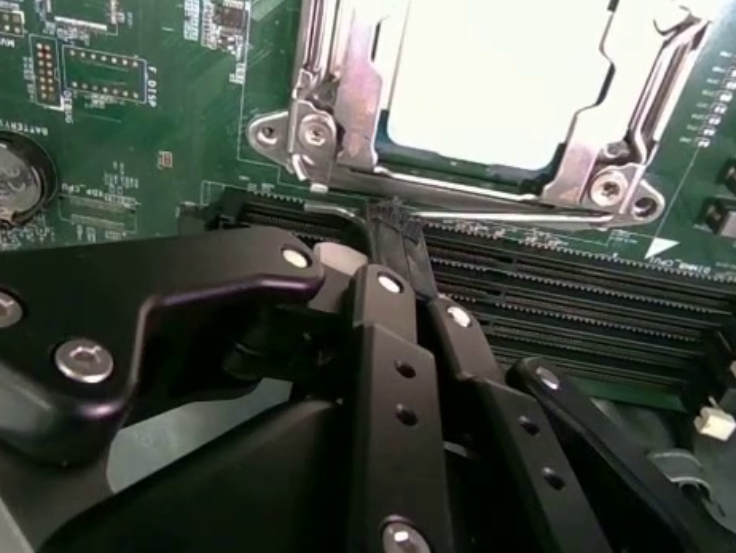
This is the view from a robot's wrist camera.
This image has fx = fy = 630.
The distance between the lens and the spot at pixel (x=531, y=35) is 13.1 cm.
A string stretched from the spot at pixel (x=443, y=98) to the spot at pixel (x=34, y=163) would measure 10.3 cm.
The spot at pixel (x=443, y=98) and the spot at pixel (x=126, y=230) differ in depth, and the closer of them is the spot at pixel (x=443, y=98).
